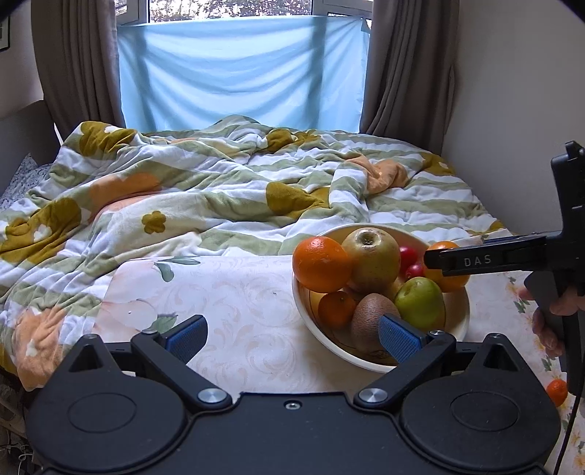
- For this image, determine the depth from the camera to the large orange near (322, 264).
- It's roughly 240 millimeters from the lens.
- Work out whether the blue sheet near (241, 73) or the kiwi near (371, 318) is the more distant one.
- The blue sheet is farther.
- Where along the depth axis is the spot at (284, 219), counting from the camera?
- Estimated at 678 millimeters.
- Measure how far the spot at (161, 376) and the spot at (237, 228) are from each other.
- Estimated: 605 millimeters.
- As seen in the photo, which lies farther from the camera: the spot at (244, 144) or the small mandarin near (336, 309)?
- The farther one is the spot at (244, 144).
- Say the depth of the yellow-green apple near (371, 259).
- About 263 millimeters from the camera.
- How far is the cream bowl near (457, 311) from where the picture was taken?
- About 255 millimeters from the camera.
